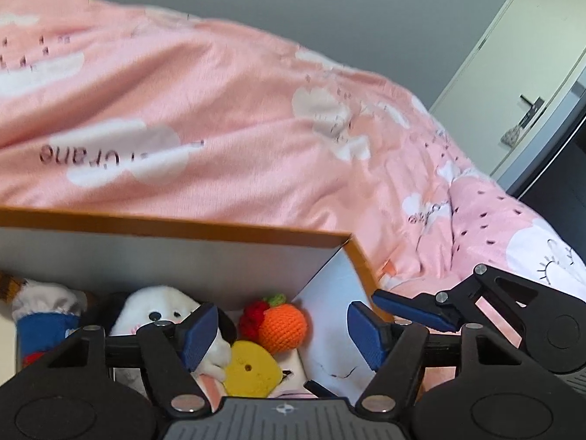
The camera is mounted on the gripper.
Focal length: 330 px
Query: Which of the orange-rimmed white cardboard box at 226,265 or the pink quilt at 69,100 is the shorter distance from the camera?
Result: The orange-rimmed white cardboard box, it seems.
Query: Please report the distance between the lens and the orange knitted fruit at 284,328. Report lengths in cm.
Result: Close to 25.2 cm.
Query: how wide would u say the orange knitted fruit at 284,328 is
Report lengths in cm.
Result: Roughly 4.1 cm.
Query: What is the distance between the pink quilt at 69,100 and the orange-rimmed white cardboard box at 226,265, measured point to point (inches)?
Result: approx 9.3 in
